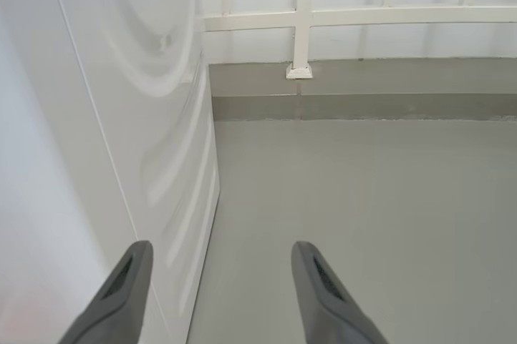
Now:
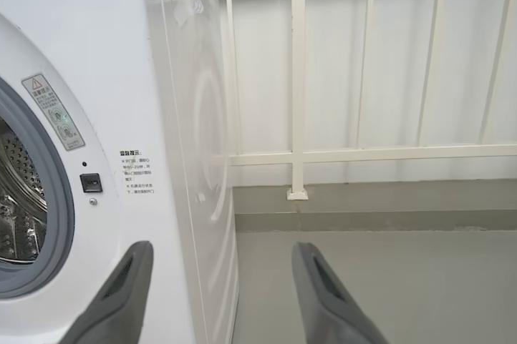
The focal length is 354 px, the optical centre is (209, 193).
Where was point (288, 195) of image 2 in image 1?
[288, 73]
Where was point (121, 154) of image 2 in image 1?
out of view
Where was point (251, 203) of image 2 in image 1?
[239, 83]
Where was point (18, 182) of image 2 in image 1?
out of view
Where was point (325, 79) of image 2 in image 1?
out of view
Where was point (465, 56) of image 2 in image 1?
out of view
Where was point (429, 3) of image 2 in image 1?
out of view
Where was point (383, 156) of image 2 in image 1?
[414, 19]
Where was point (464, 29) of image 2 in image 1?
out of view
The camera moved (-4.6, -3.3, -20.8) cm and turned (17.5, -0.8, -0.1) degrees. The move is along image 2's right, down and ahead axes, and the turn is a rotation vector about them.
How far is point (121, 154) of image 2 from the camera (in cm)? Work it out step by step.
Same point in image 1: out of view, so can't triangulate
Estimated depth ≈ 35.6 cm
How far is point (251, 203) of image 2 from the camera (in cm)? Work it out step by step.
Same point in image 1: (239, 83)
Lens distortion: small
Corrected for the turn = (239, 83) rotated by (-17.5, 0.8, 0.1) degrees = (243, 194)
Disparity in y = 194 − 203 = -9 px, too small to triangulate
Estimated depth ≈ 124.0 cm
